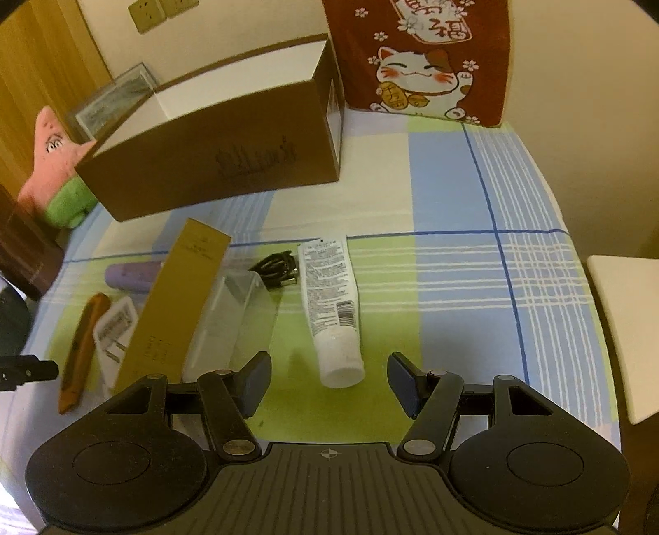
Query: Need depth of the open brown box from the camera.
1. 0.14 meters
2. 0.63 meters
3. 1.36 meters
4. 0.29 meters
Result: 4
Query: Does the white tube stretch wider than 0.074 meters?
1. Yes
2. No
Result: 2
Query: Which is closer to where the photo was taken from, the gold carton or the red cat-print cushion?
1. the gold carton
2. the red cat-print cushion
Result: 1
Query: Estimate the distance that separates the gold carton seen at (x=177, y=305) and the white tube seen at (x=332, y=309).
1. 0.19 meters
2. 0.10 meters
3. 0.34 meters
Result: 2
Query: What's the as-the-crow-flies distance from the open brown box seen at (x=214, y=161) to the red cat-print cushion seen at (x=424, y=58)?
1. 0.14 meters
2. 0.07 meters
3. 0.28 meters
Result: 3
